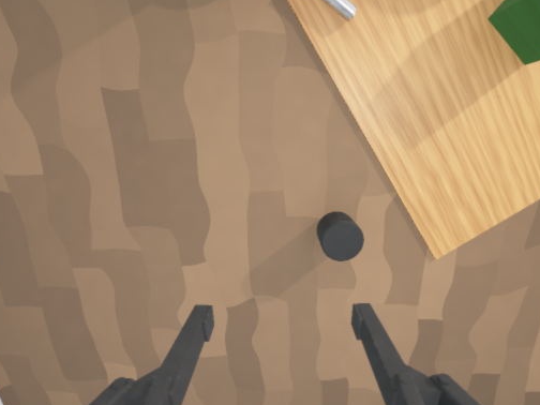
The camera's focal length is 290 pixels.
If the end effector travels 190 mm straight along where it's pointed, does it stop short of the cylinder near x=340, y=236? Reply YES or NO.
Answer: NO
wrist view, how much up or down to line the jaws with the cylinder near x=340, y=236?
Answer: up by 14 mm
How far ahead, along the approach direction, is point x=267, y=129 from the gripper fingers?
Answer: 129 mm
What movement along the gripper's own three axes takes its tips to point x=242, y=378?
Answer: left by 47 mm; down by 174 mm; forward by 118 mm
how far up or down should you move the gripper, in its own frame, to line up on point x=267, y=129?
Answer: up by 98 mm
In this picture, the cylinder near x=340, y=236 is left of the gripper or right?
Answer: right
